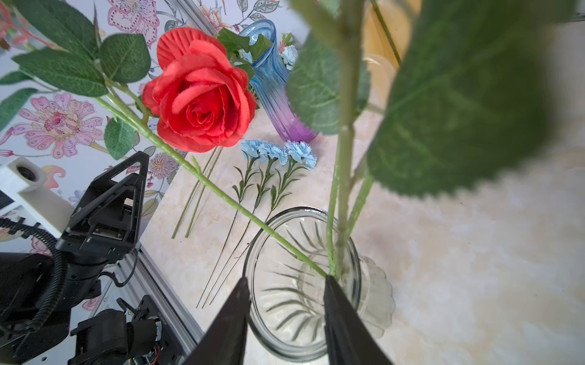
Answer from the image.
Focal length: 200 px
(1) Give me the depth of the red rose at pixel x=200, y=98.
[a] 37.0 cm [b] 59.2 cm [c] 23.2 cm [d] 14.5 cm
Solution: d
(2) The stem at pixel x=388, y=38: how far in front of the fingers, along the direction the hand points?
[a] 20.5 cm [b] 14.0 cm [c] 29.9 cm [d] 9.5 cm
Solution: a
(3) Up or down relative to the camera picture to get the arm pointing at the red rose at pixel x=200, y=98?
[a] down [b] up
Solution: b
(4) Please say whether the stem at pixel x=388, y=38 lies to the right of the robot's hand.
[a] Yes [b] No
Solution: a
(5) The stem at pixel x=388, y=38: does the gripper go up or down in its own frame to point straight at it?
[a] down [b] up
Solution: b
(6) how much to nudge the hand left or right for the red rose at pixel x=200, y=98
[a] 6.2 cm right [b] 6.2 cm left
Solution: b
